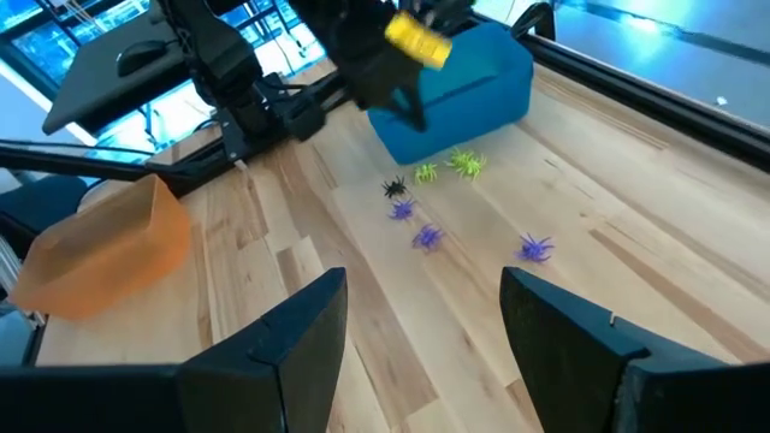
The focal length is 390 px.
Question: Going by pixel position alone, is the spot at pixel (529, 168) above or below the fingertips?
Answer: In the picture, the spot at pixel (529, 168) is above the fingertips.

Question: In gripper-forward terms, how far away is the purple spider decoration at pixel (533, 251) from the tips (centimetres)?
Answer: Something like 21.1 cm.

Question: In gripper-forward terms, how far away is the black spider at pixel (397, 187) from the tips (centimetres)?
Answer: Something like 33.4 cm.

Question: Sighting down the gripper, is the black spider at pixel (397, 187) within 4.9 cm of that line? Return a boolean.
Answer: False

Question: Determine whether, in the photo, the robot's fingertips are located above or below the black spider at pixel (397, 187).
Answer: The robot's fingertips appear below the black spider at pixel (397, 187) in the photo.

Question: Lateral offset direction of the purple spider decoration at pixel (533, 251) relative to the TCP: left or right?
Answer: Confirmed: right.

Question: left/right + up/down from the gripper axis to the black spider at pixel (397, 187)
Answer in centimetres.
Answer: In the gripper's own frame, pointing the fingers straight at the black spider at pixel (397, 187) calls for a shift of 0.6 cm to the left and 7.0 cm down.

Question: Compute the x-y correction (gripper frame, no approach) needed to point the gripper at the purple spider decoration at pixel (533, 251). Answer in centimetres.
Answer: Go 11.1 cm to the right and 9.3 cm down.

